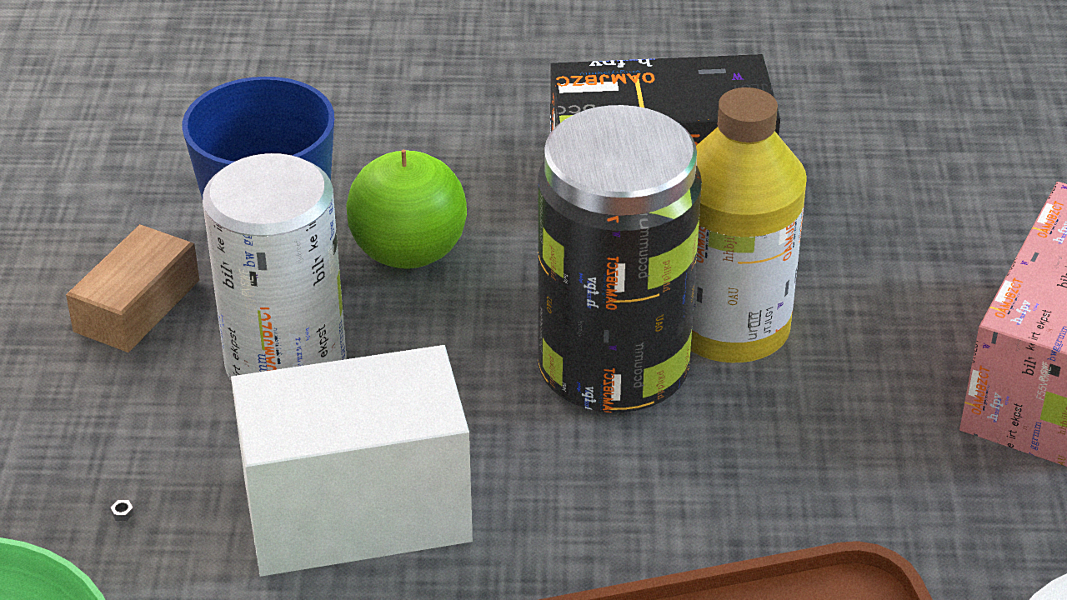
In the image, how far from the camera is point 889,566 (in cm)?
100.8

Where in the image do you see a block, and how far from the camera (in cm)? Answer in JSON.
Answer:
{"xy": [132, 287], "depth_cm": 113.1}

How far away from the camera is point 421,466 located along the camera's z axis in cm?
98.7

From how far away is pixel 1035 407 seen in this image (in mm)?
1055

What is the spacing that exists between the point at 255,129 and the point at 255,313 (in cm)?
14.5

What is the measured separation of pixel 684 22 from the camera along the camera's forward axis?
4.538 feet

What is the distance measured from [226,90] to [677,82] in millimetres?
259

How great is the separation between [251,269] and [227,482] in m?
0.11

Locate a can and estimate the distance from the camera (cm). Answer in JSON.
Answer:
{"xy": [274, 264], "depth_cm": 104.0}

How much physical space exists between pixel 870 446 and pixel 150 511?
373 millimetres

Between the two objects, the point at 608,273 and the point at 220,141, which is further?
the point at 220,141

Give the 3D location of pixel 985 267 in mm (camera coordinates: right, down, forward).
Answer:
(260, -19, 1191)

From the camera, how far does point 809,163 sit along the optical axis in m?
1.26

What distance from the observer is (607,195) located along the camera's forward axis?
100.2 centimetres

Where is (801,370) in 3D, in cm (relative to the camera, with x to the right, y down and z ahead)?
(14.6, 3.8, 112.5)

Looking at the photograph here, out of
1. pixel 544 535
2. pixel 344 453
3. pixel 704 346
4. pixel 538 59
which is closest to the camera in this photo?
pixel 344 453

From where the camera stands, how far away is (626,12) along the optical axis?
1392 millimetres

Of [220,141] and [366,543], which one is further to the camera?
[220,141]

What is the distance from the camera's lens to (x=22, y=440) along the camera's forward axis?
1085 millimetres
